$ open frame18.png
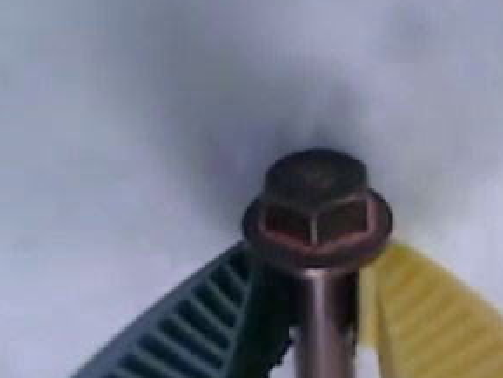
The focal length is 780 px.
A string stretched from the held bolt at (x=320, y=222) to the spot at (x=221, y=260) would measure 2cm.
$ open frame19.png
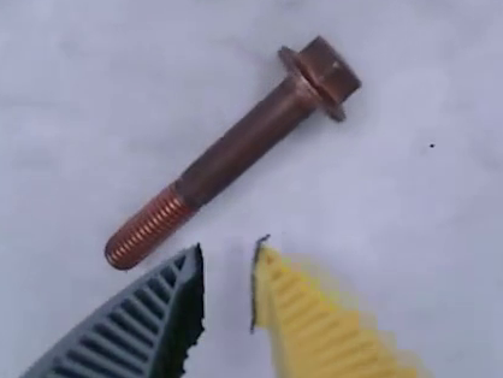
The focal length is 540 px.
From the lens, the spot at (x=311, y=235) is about 15cm away.
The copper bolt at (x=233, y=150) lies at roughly 13cm from the camera.
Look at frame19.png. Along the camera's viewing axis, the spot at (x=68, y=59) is 13cm out.
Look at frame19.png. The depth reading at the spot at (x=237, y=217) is 15cm.
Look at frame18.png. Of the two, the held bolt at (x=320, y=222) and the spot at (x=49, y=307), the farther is the spot at (x=49, y=307).
